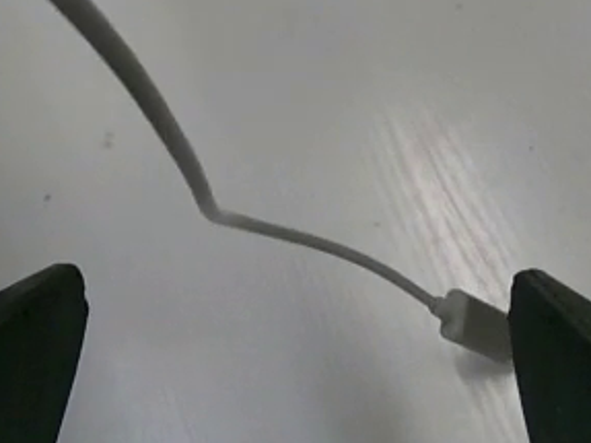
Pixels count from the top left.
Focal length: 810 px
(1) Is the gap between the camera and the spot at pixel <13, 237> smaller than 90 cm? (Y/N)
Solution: Y.
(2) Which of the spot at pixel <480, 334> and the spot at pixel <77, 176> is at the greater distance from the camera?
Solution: The spot at pixel <77, 176>.
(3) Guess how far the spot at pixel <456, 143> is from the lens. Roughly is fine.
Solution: 34 cm.
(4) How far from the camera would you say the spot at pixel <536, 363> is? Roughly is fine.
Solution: 13 cm.
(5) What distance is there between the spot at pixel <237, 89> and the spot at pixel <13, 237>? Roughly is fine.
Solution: 13 cm.
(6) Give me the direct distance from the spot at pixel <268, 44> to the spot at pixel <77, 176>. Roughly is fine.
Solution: 11 cm.
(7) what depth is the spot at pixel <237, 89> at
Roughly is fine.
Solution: 38 cm.
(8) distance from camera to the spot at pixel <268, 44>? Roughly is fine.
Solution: 39 cm.
